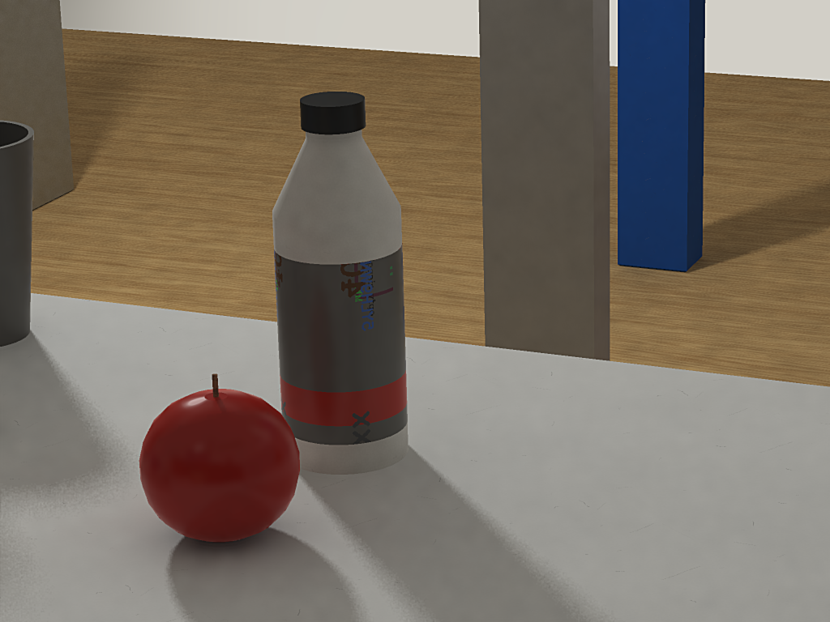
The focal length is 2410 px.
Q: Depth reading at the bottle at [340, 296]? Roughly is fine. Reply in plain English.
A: Maybe 1107mm.
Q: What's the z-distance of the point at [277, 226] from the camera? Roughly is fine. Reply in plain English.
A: Depth: 1114mm.
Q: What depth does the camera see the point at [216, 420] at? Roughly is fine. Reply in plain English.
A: Looks like 1038mm.
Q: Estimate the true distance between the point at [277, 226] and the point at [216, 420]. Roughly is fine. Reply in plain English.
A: Around 117mm, point to point.
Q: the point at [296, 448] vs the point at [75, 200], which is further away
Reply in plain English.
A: That would be the point at [75, 200].
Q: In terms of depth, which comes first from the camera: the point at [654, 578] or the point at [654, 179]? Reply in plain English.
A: That would be the point at [654, 578].
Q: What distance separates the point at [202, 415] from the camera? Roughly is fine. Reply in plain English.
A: Its depth is about 1040mm.
